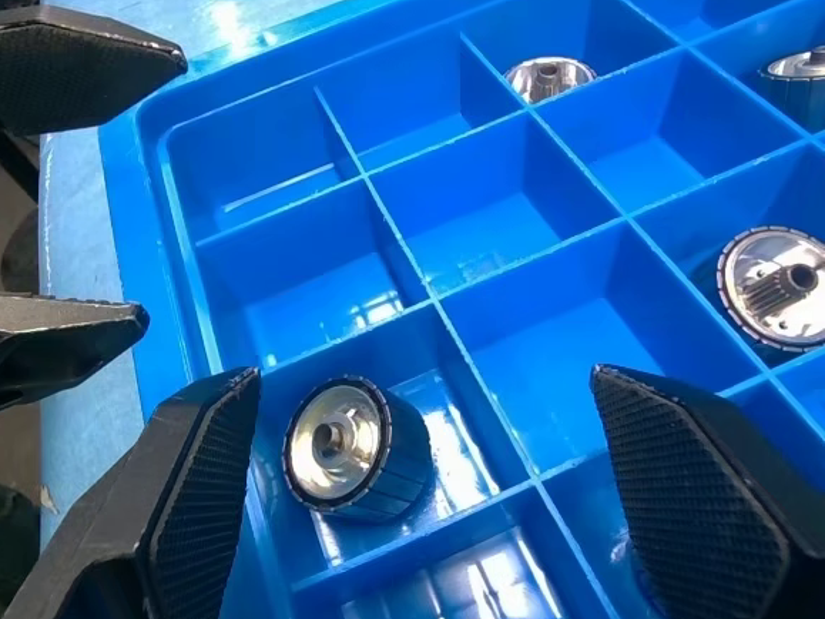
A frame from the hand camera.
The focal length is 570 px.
**Question:** How wide does the metal roller located at (358, 459) measure?
**Answer:** 38 mm

